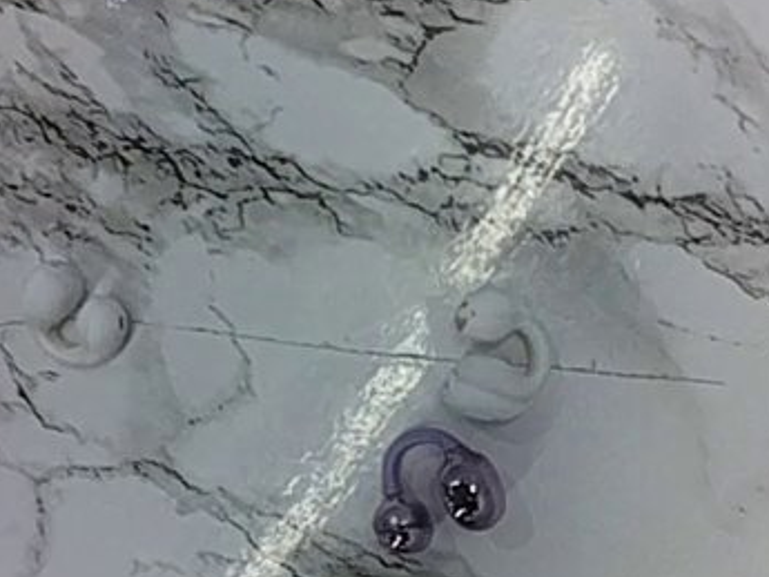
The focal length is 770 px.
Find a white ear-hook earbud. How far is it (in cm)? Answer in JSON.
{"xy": [487, 388], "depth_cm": 17.0}
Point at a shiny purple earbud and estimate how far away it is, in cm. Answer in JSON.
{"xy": [466, 482], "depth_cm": 15.7}
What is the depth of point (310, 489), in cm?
17.3
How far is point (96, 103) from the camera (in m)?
0.185
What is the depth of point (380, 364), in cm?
17.3
